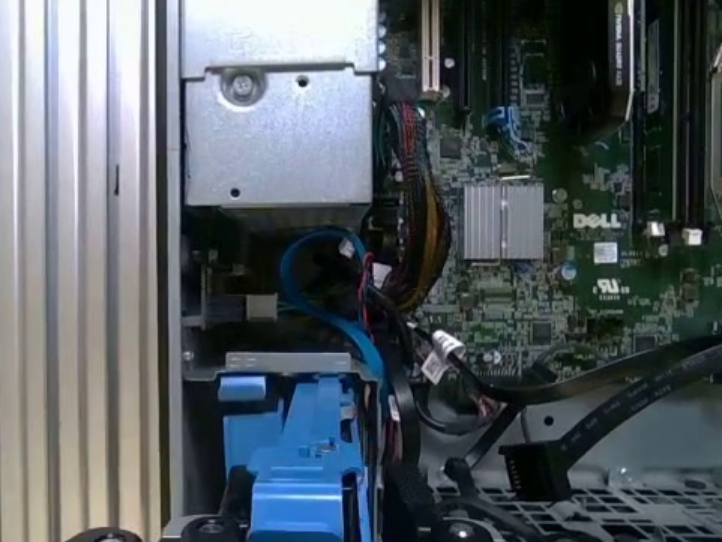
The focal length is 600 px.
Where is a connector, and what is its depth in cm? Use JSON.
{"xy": [536, 464], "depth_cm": 14.5}
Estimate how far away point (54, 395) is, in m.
0.371
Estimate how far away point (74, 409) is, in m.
0.370
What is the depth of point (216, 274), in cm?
23.4
